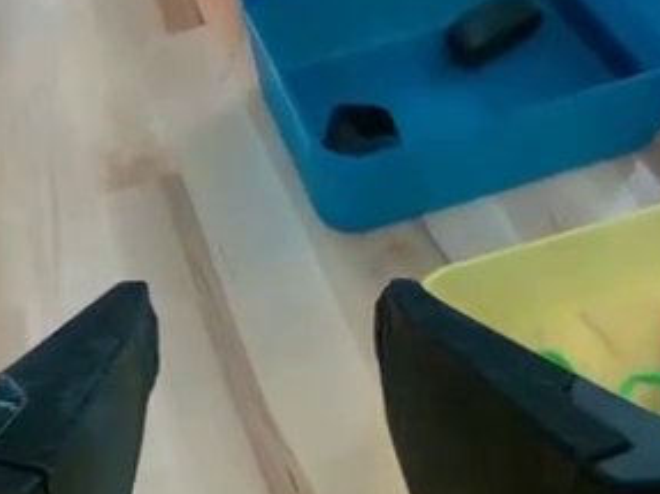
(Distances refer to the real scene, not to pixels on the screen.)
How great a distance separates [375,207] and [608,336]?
104 mm

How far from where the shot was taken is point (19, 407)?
0.07 meters

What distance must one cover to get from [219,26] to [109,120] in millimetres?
89

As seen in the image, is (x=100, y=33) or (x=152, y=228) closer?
(x=152, y=228)

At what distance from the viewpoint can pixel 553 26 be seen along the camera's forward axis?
0.41 meters

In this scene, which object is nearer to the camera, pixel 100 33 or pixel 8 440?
pixel 8 440

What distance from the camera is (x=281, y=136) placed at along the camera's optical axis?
0.37 m

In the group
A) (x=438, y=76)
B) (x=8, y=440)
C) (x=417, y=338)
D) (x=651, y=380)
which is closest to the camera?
(x=8, y=440)

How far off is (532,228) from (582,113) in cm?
5.7

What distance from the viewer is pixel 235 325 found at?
1.048 feet

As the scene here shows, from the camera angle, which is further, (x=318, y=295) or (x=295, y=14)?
(x=295, y=14)

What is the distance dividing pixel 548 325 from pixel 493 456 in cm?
25.2

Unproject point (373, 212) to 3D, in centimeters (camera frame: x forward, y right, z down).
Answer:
(33.2, 1.8, -1.6)

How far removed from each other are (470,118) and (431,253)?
0.270 feet

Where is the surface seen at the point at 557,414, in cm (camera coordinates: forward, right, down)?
(7.3, 2.0, 1.5)

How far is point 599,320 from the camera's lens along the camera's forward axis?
32.5 cm

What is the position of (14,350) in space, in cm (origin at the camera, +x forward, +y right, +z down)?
(30.8, -13.5, 4.5)

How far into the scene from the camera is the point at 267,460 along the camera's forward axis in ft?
0.95

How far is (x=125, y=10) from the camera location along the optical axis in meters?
0.42

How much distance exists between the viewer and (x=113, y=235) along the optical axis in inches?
13.37

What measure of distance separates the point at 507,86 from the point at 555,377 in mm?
334

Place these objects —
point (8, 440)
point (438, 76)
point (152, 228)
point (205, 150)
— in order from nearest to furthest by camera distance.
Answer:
point (8, 440)
point (152, 228)
point (205, 150)
point (438, 76)

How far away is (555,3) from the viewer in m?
0.41
